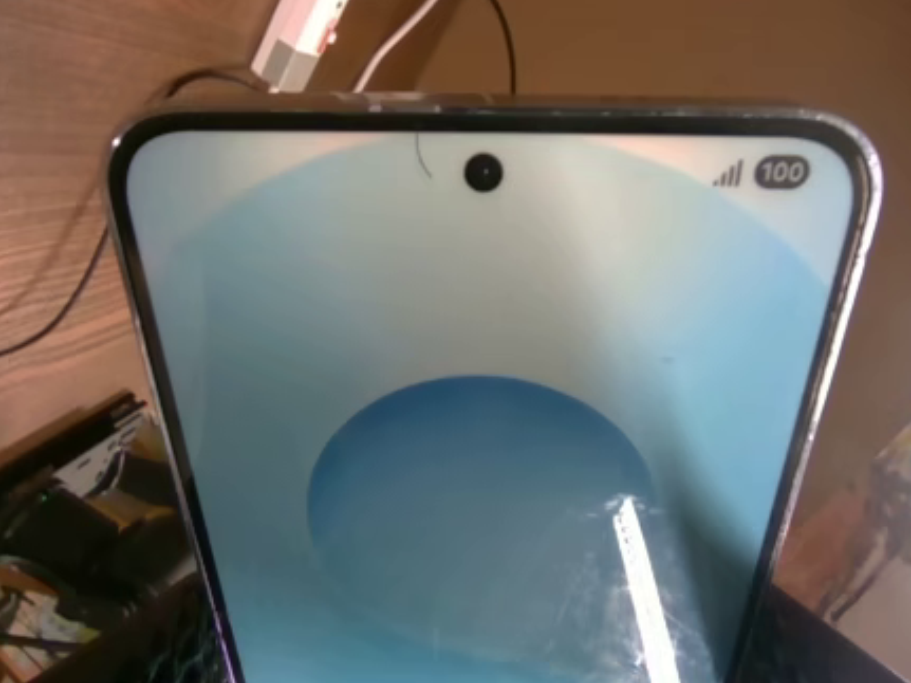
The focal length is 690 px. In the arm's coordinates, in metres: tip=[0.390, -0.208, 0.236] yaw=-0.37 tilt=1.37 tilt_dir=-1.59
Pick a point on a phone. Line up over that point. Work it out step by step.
Phone: pixel (493, 303)
Going straight down, the gripper lands at: (475, 610)
Offset right in the image ≈ 0.036 m
Offset up in the image ≈ 0.025 m
Image right, in the arm's axes = (cos(yaw), sin(yaw)) = (cos(-0.37), sin(-0.37)) = (0.932, -0.362)
Image up, in the arm's axes = (-sin(yaw), cos(yaw)) = (0.362, 0.932)
Move = offset right × image right + offset up × image up = 0.036 × (0.932, -0.362) + 0.025 × (0.362, 0.932) = (0.043, 0.010) m
New position = tip + move = (0.390, -0.208) + (0.043, 0.010) = (0.433, -0.198) m
Length of the move = √(0.043² + 0.010²) = 0.044 m
Lined up before the move (within 0.02 m)? 0.044 ≥ 0.02, so no
